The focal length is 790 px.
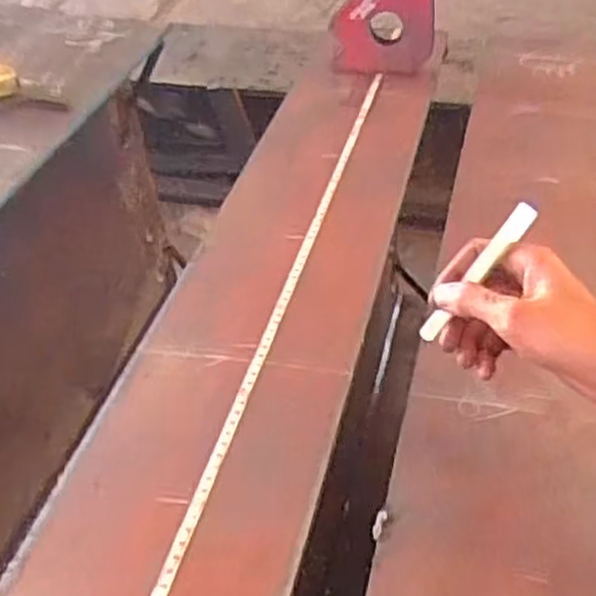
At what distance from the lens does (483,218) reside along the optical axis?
0.847 meters

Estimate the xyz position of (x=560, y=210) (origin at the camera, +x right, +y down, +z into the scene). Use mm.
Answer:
(298, -99, 874)

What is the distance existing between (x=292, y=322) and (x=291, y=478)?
0.152 meters

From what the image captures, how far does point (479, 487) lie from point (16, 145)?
1.991 feet

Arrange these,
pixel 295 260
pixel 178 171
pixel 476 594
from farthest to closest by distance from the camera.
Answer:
pixel 178 171, pixel 295 260, pixel 476 594

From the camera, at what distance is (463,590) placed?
48.5 cm

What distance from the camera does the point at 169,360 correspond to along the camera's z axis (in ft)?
2.159

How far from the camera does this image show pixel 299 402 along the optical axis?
2.021 ft

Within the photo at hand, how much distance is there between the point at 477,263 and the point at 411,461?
0.154 meters

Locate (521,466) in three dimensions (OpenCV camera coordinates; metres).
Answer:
(0.158, 0.119, 0.554)

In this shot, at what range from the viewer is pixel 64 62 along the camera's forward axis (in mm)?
1037

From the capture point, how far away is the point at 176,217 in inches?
88.59

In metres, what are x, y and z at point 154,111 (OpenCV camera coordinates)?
(-0.399, -0.524, 2.256)

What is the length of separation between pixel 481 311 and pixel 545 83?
0.610 meters

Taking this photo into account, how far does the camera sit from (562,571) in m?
0.489

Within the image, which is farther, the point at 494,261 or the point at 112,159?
the point at 112,159

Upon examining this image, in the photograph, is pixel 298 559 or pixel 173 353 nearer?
pixel 298 559

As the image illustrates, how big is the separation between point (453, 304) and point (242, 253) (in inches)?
12.70

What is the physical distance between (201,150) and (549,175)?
1.741 m

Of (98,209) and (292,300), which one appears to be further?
(98,209)

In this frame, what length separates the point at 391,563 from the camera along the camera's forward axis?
50.4cm

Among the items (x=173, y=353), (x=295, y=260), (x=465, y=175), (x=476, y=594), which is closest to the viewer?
(x=476, y=594)

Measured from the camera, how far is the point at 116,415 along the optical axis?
0.617 metres
